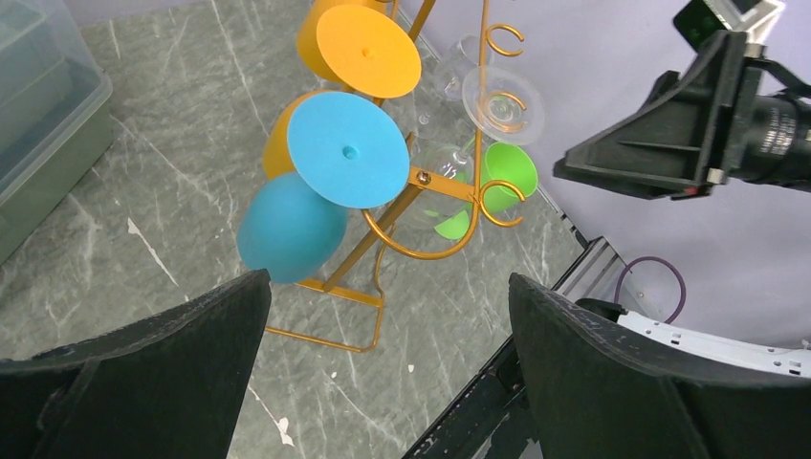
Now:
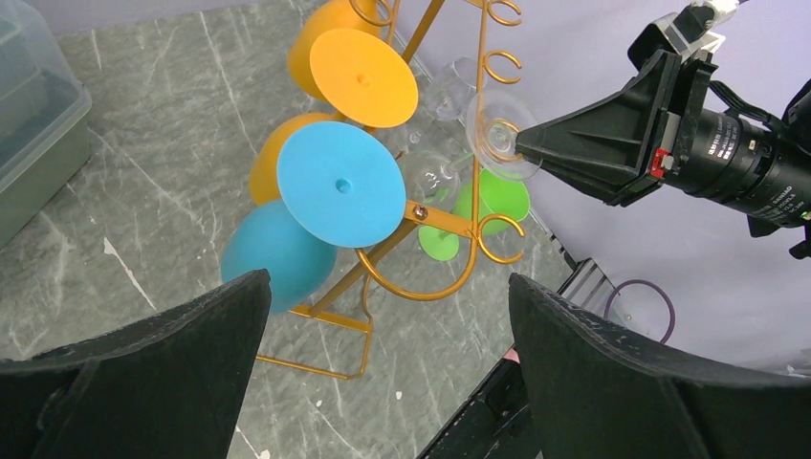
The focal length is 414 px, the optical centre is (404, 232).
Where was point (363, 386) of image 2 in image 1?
[377, 359]
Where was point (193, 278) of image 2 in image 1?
[212, 256]
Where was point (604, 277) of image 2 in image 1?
[616, 256]
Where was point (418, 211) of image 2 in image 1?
[421, 177]
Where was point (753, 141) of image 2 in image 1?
moved
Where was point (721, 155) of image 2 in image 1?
moved
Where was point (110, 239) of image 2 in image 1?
[133, 219]
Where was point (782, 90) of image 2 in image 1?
[797, 58]
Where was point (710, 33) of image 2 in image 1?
moved
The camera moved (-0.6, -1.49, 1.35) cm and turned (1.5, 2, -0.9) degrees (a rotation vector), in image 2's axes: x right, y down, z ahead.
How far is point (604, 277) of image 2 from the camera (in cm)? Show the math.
In image 1: (616, 256)
Lens distortion: small
Without the rotation = (616, 256) rotated by (-1.5, -2, 0.9) degrees = (598, 270)
Disparity in y = 270 − 277 = -7 px, too small to triangulate
Depth by eye ≈ 81.2 cm
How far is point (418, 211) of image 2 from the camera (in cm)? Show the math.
In image 1: (421, 177)
Lens distortion: small
Without the rotation = (421, 177) rotated by (-1.5, -2, 0.9) degrees = (407, 188)
Disparity in y = 188 − 211 = -23 px
Pixels from centre = 188 − 232 = -44 px
Depth = (focal length × move down − pixels from centre × move ahead) ÷ disparity = (414 × (-1.49) − (-44) × 1.35) ÷ (-23) = (-616.86 − (-59.4)) ÷ (-23) = -557.46 ÷ (-23) = 24.2 cm
